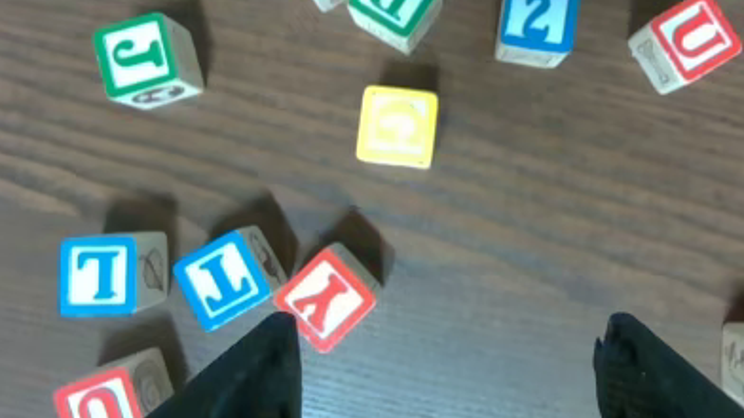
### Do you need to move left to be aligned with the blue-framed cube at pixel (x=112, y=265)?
Yes.

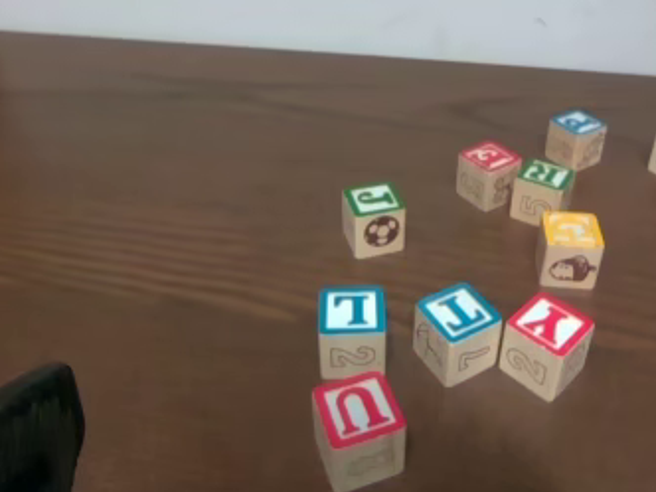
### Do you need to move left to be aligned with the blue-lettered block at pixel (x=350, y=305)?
Yes.

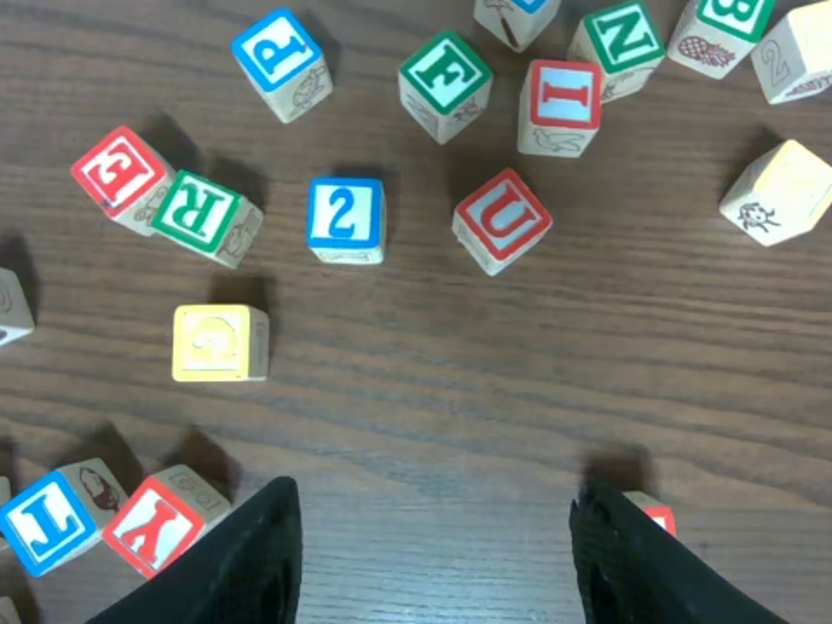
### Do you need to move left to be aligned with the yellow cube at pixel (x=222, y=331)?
Yes.

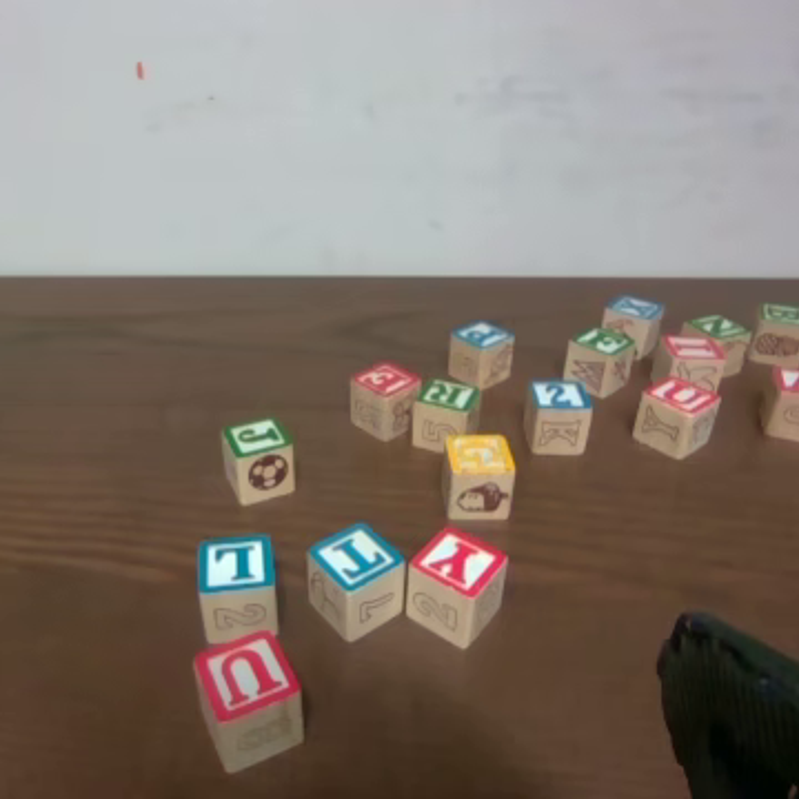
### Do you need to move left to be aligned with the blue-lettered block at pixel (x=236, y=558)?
Yes.

